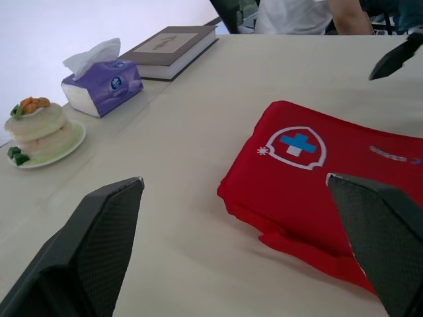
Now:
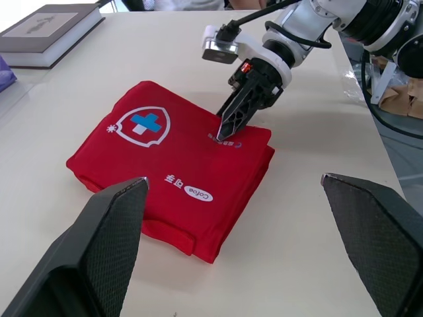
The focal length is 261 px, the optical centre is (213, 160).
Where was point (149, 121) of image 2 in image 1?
[300, 141]
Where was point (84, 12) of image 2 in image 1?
[203, 32]
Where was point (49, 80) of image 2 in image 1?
[172, 91]
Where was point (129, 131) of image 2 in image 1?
[283, 153]
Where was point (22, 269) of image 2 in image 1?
[161, 279]
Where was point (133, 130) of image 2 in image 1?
[288, 152]
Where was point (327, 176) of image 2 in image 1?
on the gripper
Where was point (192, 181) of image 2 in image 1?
hidden
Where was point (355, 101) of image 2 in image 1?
out of view
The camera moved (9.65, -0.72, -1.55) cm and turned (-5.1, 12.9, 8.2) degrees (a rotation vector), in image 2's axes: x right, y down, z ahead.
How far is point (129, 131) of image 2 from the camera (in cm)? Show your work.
Same point in image 1: (283, 153)
Lens distortion: small
Without the rotation = (283, 153) rotated by (5.1, -12.9, -8.2) degrees = (220, 125)
Parallax in x = 220 − 129 = 91 px
Pixels from centre = 220 − 213 = 7 px
Depth = (focal length × move right − pixels from centre × move ahead) ÷ parallax = (261 × 9.65 − 7 × (-1.55)) ÷ 91 = (2518.65 − (-10.85)) ÷ 91 = 2529.5 ÷ 91 = 27.8 cm
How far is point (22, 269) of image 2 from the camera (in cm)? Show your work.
Same point in image 1: (161, 279)
Lens distortion: too large to triangulate
Estimated depth ≈ 24.1 cm
